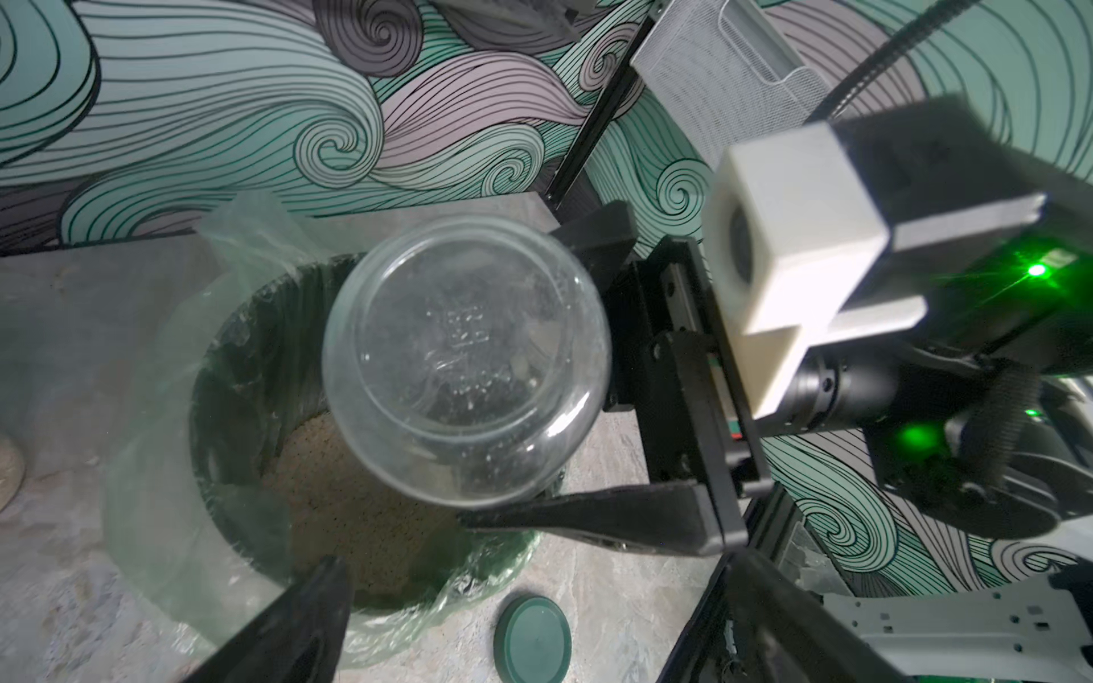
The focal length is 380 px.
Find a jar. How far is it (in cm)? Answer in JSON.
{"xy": [467, 360], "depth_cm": 10.5}
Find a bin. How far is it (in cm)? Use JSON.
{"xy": [208, 384], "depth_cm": 17.8}
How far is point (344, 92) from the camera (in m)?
0.454
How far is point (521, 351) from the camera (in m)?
0.106
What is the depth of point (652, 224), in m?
0.749
